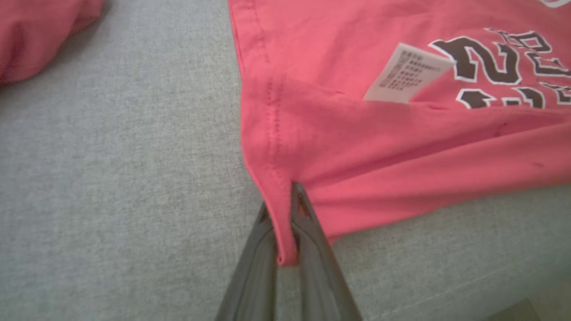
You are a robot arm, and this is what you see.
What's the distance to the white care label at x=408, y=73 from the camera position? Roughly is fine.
10 centimetres
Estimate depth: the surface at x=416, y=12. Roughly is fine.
18 centimetres
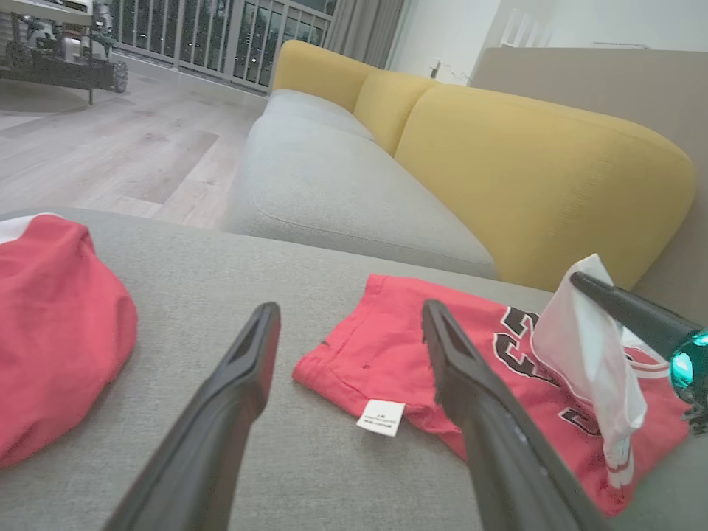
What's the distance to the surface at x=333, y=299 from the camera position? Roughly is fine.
36 centimetres
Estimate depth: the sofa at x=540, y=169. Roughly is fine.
80 centimetres
